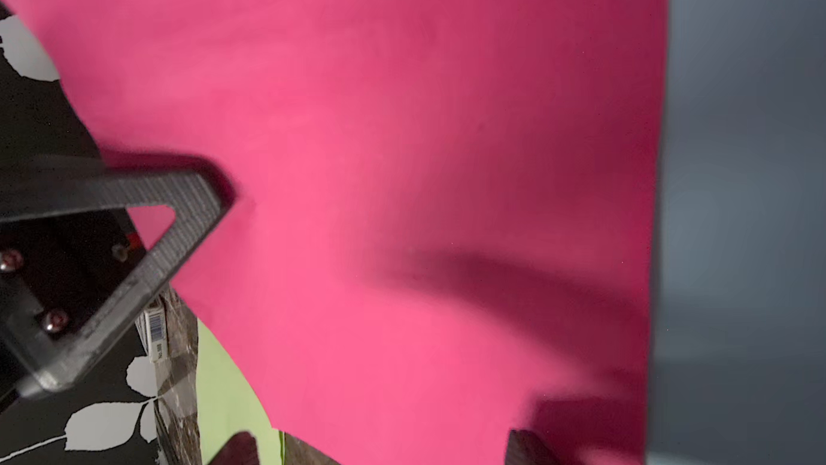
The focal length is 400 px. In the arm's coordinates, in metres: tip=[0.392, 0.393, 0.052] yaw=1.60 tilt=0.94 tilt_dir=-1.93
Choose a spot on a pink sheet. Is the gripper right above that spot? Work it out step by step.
Pink sheet: pixel (377, 24)
Going straight down, the gripper lands at: (458, 401)
Error right in the image ≈ 0.004 m
Error up in the image ≈ 0.087 m
Image right, in the arm's axes = (cos(yaw), sin(yaw)) = (cos(1.60), sin(1.60)) = (-0.029, 1.000)
Image up, in the arm's axes = (-sin(yaw), cos(yaw)) = (-1.000, -0.029)
Move = error right · image right + error up · image up = 0.004 · (-0.029, 1.000) + 0.087 · (-1.000, -0.029) = (-0.087, 0.001) m
Target = tip + move = (0.392, 0.393) + (-0.087, 0.001) = (0.305, 0.394) m
Distance to move = √((-0.087)² + 0.001²) = 0.087 m
Lined up (within 0.02 m)? 0.087 ≥ 0.02, so no
